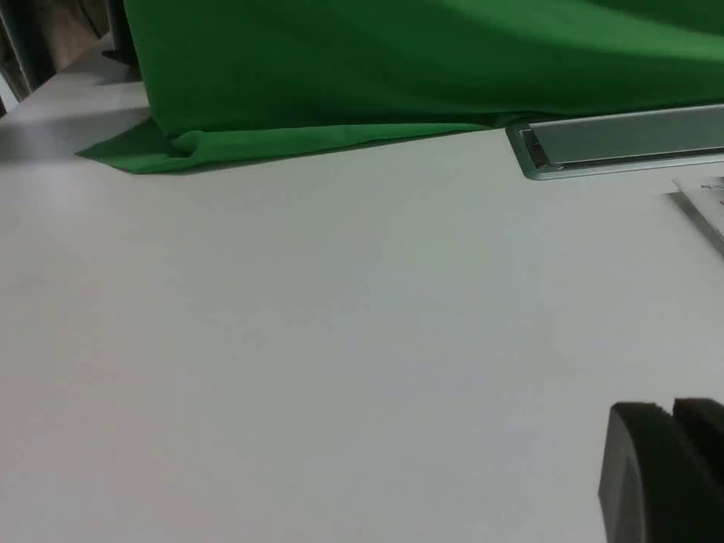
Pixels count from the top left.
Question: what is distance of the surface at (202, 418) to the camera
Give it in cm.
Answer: About 33.5 cm.

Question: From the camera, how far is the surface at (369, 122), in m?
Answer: About 0.599 m.

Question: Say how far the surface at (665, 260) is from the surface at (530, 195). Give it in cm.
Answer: About 11.4 cm.

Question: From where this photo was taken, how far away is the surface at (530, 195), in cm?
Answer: About 47.6 cm.

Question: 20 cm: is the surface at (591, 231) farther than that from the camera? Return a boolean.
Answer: True

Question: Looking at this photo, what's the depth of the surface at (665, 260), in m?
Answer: About 0.391 m.

